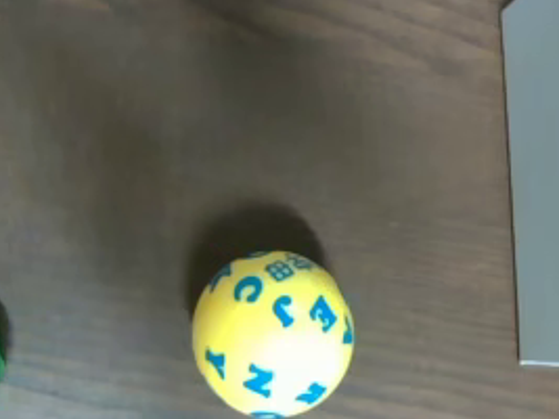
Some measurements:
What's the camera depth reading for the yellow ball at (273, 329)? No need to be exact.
It's about 25 cm away.
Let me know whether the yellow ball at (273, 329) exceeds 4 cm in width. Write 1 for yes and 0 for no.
1
